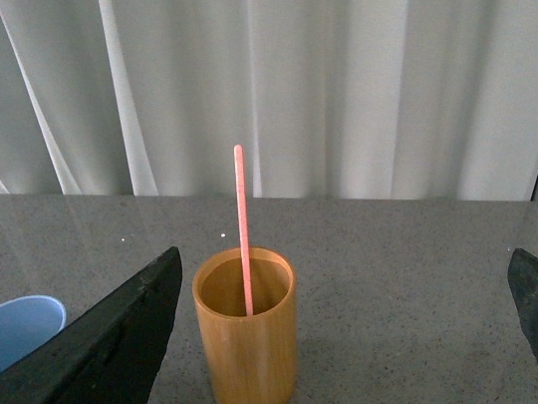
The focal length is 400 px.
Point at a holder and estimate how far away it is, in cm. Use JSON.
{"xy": [243, 345], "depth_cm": 29.0}
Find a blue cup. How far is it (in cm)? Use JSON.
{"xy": [16, 325], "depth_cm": 32.4}
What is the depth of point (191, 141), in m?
0.619
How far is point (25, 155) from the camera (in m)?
0.644
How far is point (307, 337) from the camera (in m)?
0.416
